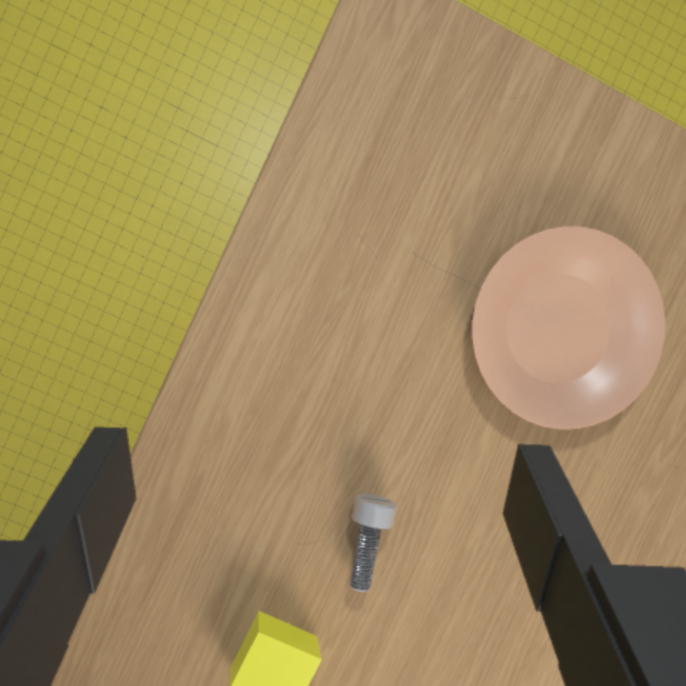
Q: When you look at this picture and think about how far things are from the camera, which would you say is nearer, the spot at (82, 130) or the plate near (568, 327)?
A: The plate near (568, 327) is nearer.
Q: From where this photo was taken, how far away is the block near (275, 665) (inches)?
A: Maybe 16.3 in.
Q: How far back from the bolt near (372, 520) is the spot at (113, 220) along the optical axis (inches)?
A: Depth difference is 34.8 in.
